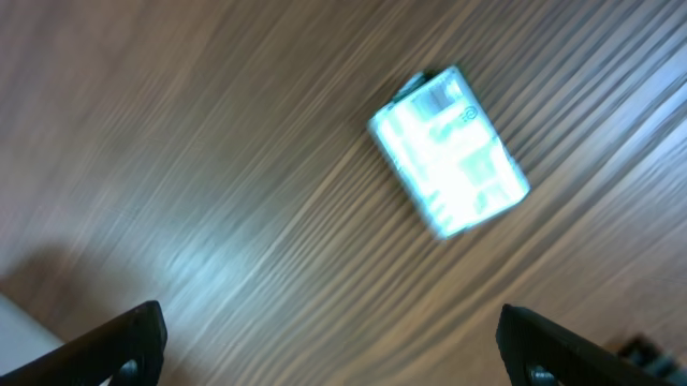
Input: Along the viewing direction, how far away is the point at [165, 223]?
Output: 269mm
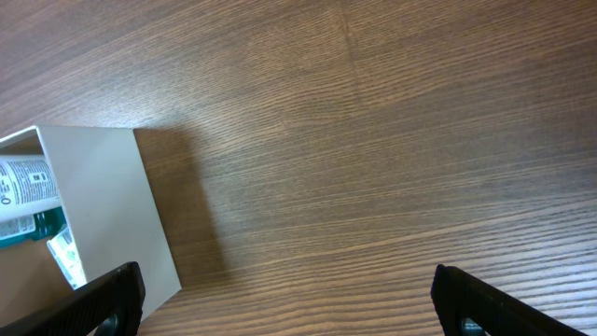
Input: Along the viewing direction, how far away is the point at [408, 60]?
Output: 263mm
